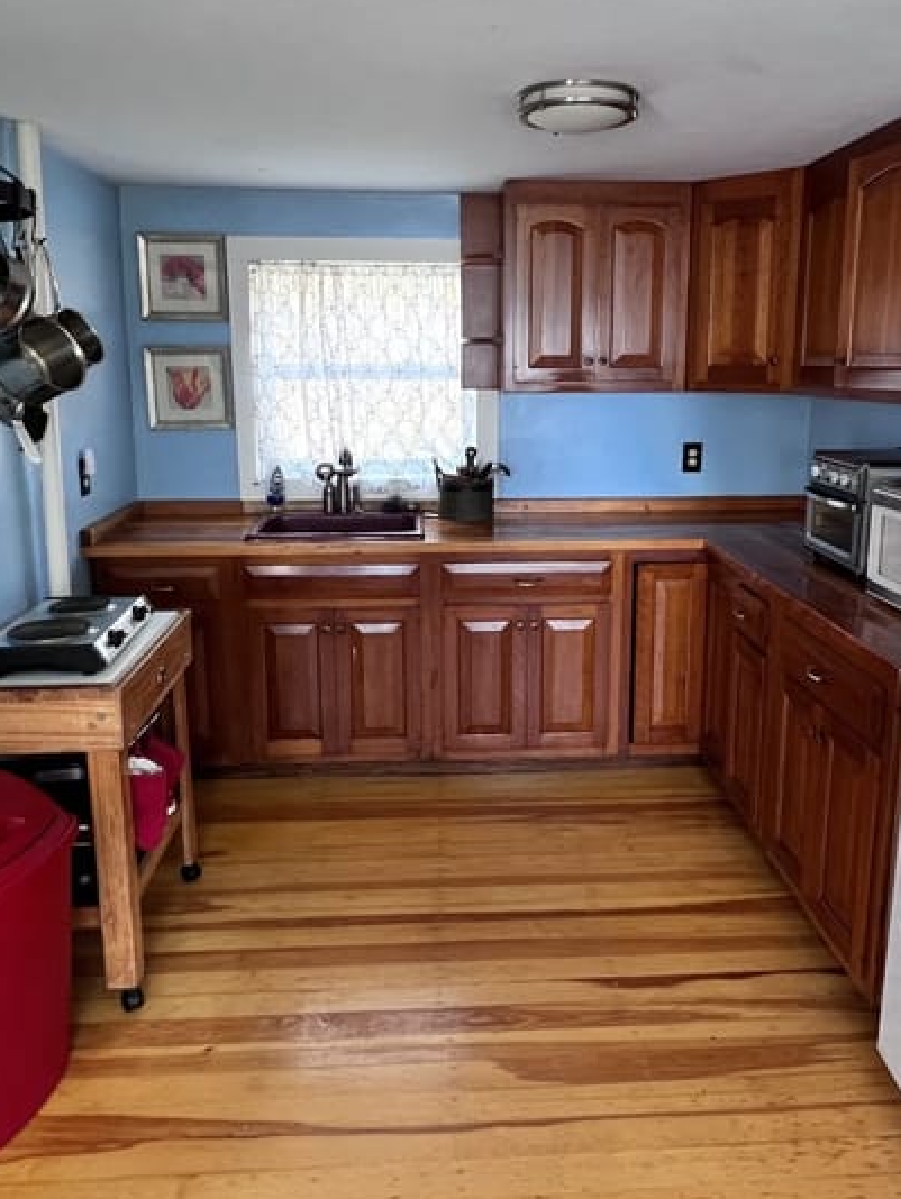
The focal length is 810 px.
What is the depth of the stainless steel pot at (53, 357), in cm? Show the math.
Edges: (52, 314), (52, 401)
Real span ≈ 22.4 cm
Span in the image = 401 − 314 = 87 px
Distance from the camera = focal length × real span / span in the image = 810 × 22.4 / 87 = 208.6 cm
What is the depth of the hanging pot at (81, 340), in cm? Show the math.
Edges: (60, 309), (99, 365)
Real span ≈ 18.2 cm
Span in the image = √((99 − 60)² + (365 − 309)²) = 68 px
Distance from the camera = focal length × real span / span in the image = 810 × 18.2 / 68 = 216.8 cm
